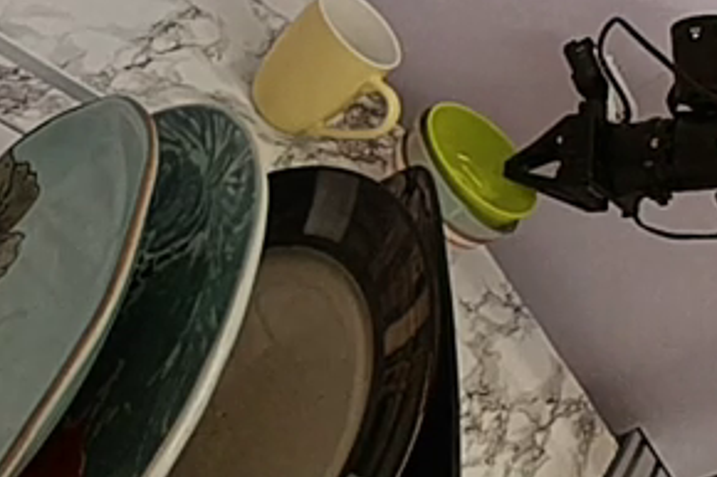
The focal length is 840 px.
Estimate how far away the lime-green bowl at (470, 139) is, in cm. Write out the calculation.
Physical size ≈ 11.4 cm
Edges: (441, 104), (519, 222)
Size in the image = sqrt((519 - 441)^2 + (222 - 104)^2) = 141 px
Depth = focal length * physical size / size in the image = 840 * 11.4 / 141 = 67.9 cm
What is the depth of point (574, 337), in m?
0.800
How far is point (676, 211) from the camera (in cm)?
72.1
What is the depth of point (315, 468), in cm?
25.9
